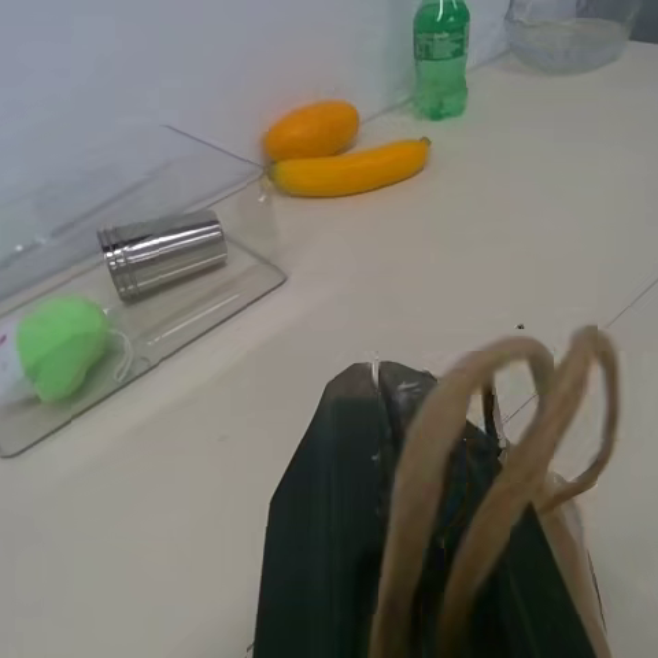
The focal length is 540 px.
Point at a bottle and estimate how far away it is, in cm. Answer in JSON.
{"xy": [442, 19], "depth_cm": 56.8}
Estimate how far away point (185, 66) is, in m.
0.488
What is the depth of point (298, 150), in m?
0.564
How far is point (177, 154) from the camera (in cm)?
52.2
